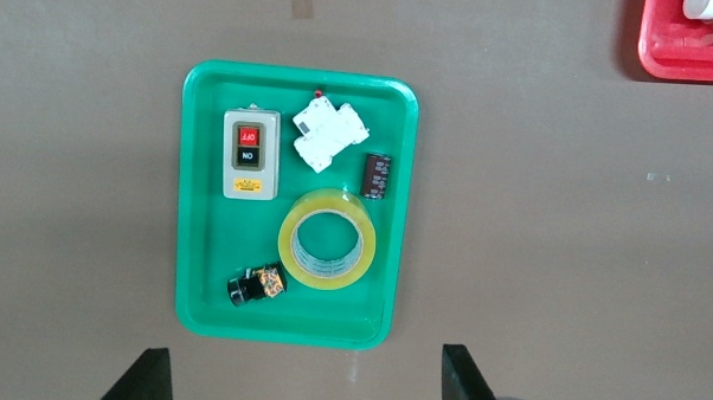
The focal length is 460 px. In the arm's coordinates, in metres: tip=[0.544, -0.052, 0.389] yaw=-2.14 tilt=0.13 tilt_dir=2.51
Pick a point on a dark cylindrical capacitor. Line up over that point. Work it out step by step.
Dark cylindrical capacitor: pixel (377, 163)
Spot straight below the gripper: (331, 163)
Gap right in the picture ≈ 0.052 m
Gap up in the picture ≈ 0.004 m
Picture right, in the arm's axes = (cos(yaw), sin(yaw)) = (cos(-2.14), sin(-2.14)) = (-0.539, -0.842)
Picture up, in the arm's axes = (-sin(yaw), cos(yaw)) = (0.842, -0.539)
Move = gap right × picture right + gap up × picture up = 0.052 × (-0.539, -0.842) + 0.004 × (0.842, -0.539) = (-0.025, -0.046) m
Target = tip + move = (0.544, -0.052) + (-0.025, -0.046) = (0.519, -0.098) m
Distance to move = √((-0.025)² + (-0.046)²) = 0.052 m
Lined up before the move (within 0.02 m)? 0.052 ≥ 0.02, so no
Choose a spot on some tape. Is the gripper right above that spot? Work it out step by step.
Tape: pixel (319, 273)
Spot straight below the gripper: (331, 163)
Gap right in the picture ≈ -0.016 m
Gap up in the picture ≈ -0.122 m
Picture right, in the arm's axes = (cos(yaw), sin(yaw)) = (cos(-2.14), sin(-2.14)) = (-0.539, -0.842)
Picture up, in the arm's axes = (-sin(yaw), cos(yaw)) = (0.842, -0.539)
Move = gap right × picture right + gap up × picture up = -0.016 × (-0.539, -0.842) + (-0.122) × (0.842, -0.539) = (-0.094, 0.079) m
Target = tip + move = (0.544, -0.052) + (-0.094, 0.079) = (0.450, 0.027) m
Distance to move = √((-0.094)² + 0.079²) = 0.123 m
Lined up (within 0.02 m)? 0.123 ≥ 0.02, so no
